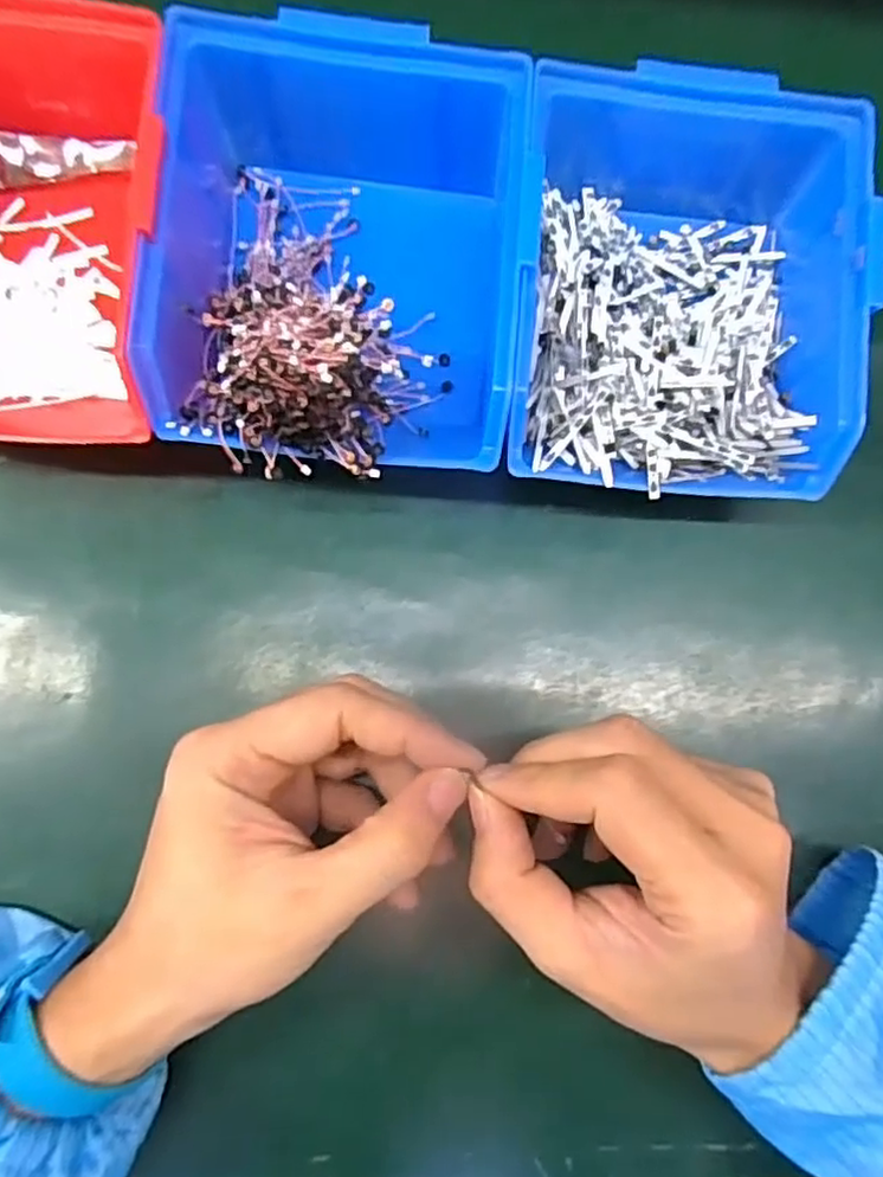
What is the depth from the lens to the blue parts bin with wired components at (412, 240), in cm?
27.7
